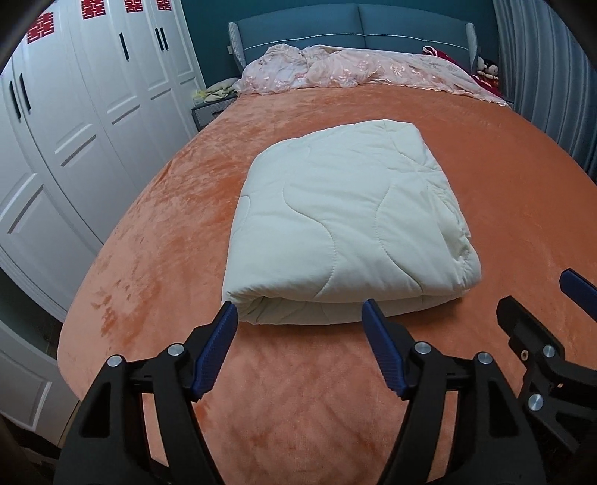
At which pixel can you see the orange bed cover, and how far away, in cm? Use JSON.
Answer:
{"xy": [149, 261], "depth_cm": 33.0}

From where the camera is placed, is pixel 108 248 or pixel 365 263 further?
pixel 108 248

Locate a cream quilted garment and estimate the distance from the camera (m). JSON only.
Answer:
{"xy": [347, 227], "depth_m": 0.182}

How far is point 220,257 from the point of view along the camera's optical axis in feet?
1.044

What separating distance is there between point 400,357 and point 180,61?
211.8cm

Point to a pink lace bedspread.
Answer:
[355,66]

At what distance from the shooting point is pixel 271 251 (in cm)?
18.5

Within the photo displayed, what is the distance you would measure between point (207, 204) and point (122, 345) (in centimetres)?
29.6

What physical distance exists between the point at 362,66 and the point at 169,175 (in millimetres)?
1139

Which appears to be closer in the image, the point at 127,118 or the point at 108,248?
the point at 108,248

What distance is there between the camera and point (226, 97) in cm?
140.4

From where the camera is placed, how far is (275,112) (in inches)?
31.09

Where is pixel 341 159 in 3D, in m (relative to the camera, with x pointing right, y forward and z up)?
(0.047, 0.235, 0.091)

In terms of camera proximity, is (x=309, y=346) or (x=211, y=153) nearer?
(x=309, y=346)

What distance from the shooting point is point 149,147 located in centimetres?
112.1

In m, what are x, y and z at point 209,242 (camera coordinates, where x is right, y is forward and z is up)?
(-0.141, 0.343, 0.001)

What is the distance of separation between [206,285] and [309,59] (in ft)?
4.397

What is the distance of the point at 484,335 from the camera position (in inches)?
6.83

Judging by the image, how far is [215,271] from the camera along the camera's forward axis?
0.302 metres

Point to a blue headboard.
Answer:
(350, 30)

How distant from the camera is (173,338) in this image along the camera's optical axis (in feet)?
0.765
